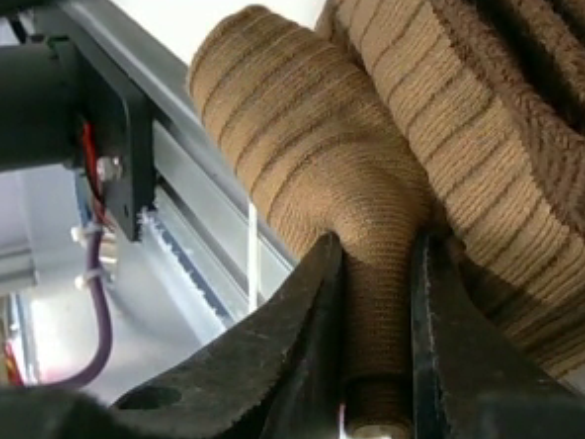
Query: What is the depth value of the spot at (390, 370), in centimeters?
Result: ~12.4 centimeters
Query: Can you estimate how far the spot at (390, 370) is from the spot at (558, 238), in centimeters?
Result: ~3.5 centimeters
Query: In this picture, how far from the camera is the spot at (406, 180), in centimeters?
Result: ~13.2 centimeters
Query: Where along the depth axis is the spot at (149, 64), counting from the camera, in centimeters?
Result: ~32.5 centimeters
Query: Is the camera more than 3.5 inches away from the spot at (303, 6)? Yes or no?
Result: yes
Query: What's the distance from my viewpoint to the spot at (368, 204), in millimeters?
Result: ~131 millimeters
